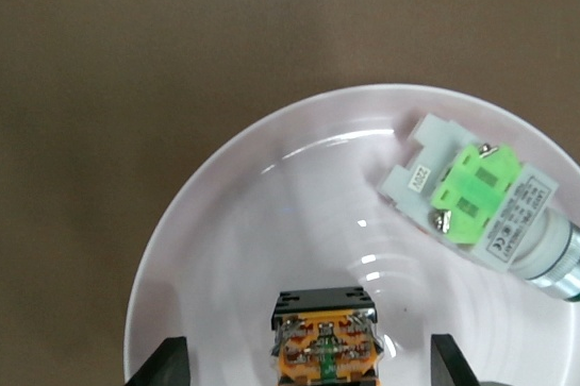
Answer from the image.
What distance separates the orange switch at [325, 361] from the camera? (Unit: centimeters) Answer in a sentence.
The estimated depth of the orange switch at [325, 361] from the camera is 13.1 cm.
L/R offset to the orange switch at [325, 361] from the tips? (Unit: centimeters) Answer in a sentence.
The left-right offset of the orange switch at [325, 361] with respect to the end effector is 0.7 cm to the right.
